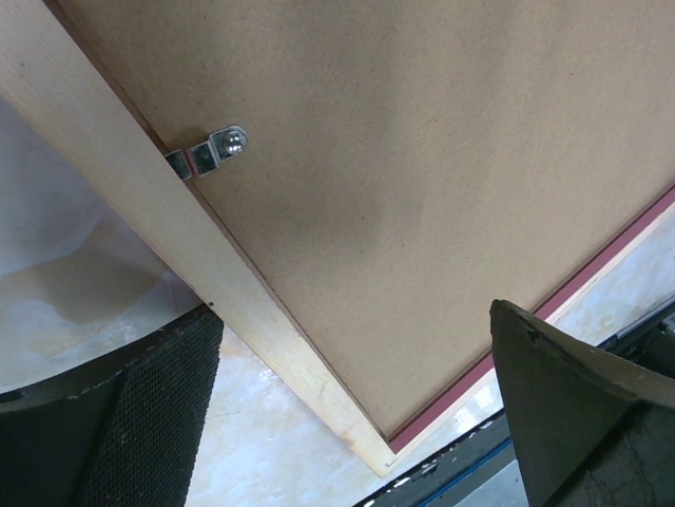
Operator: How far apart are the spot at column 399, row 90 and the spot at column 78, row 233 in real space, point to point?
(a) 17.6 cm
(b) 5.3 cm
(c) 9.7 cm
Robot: c
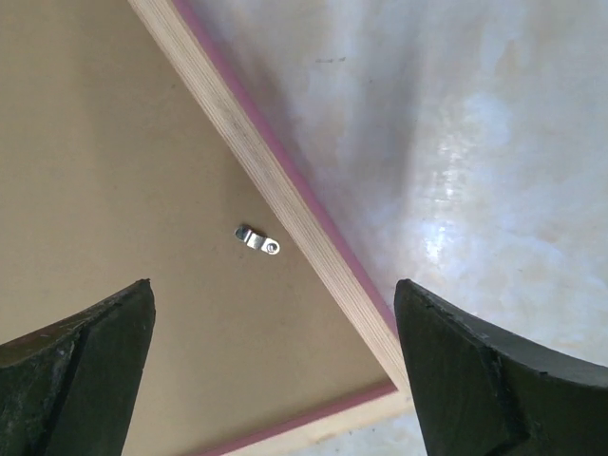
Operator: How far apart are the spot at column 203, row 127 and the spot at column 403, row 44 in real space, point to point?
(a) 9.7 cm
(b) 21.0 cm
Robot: a
